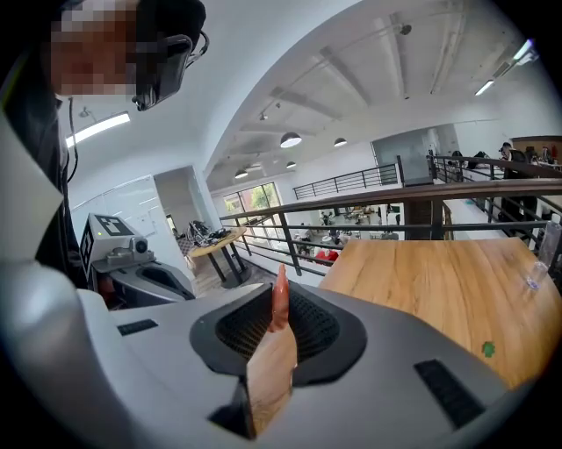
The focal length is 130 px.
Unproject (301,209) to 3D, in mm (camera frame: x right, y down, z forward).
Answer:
(162, -109, 1022)

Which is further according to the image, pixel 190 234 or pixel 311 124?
pixel 311 124

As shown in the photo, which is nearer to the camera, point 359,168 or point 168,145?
point 168,145

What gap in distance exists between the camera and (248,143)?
4.39 meters

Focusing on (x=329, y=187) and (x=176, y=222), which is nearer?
(x=176, y=222)

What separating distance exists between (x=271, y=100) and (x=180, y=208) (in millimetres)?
4495

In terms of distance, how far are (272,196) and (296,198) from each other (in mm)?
1465

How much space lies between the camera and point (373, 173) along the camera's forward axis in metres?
4.31

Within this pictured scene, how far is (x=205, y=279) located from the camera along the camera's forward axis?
2.32 meters

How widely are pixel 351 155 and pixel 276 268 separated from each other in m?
5.32

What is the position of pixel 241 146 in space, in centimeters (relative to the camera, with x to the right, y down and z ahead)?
(-144.1, -283.6, 444.1)

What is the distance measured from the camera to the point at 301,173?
6763 millimetres

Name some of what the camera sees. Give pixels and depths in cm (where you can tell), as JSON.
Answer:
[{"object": "dark railing", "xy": [369, 210], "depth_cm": 653.1}, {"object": "wooden table", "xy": [438, 280]}, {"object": "pinkish-orange shrimp", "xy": [281, 295]}]

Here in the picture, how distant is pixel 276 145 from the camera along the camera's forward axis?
531.3 centimetres

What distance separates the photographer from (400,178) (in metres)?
3.12

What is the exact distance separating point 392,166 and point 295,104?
13.003 feet

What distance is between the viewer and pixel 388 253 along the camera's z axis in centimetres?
47.1

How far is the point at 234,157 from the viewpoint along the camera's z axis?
15.530 feet
